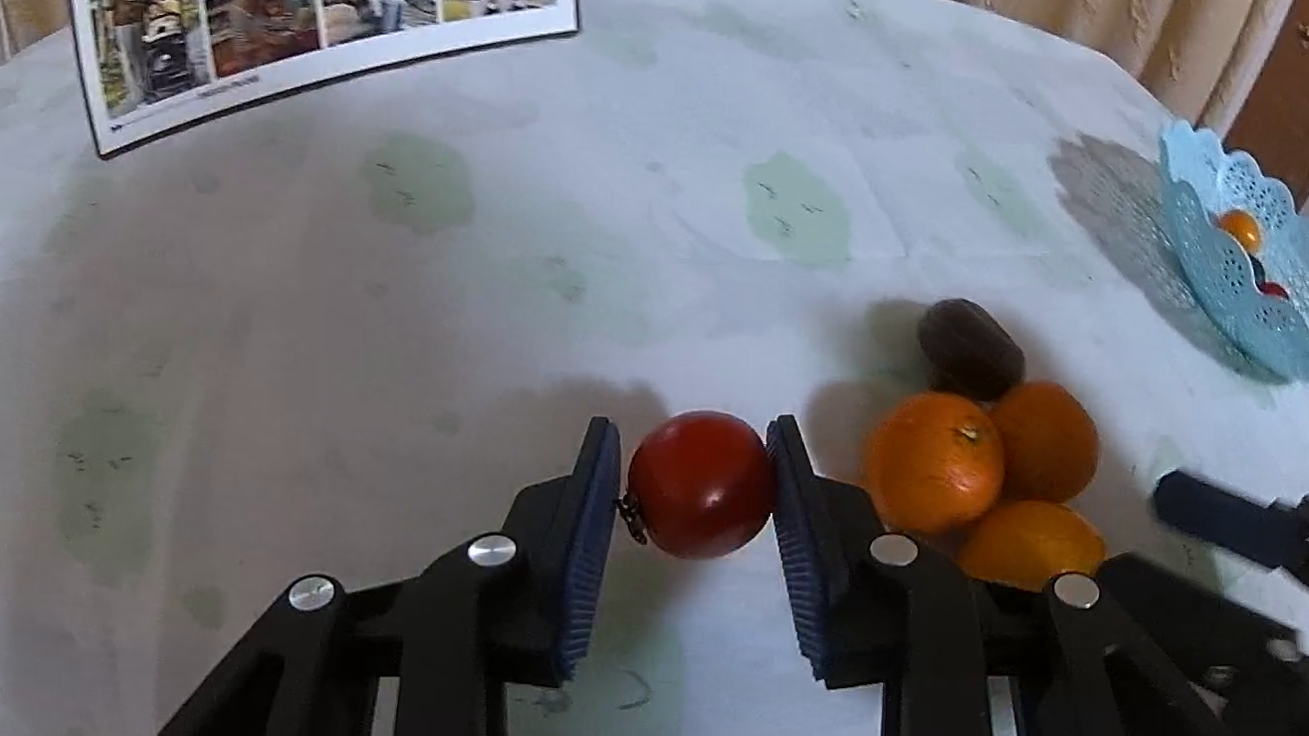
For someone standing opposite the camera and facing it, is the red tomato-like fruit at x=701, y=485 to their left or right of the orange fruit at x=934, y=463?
Right
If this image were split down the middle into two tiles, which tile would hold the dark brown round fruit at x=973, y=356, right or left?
Right
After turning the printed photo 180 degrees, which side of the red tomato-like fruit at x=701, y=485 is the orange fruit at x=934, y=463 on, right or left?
Left
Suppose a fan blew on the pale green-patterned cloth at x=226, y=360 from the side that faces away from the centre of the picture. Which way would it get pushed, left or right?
Right
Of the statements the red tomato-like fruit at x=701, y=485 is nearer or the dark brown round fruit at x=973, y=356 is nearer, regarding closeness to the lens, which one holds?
The red tomato-like fruit is nearer
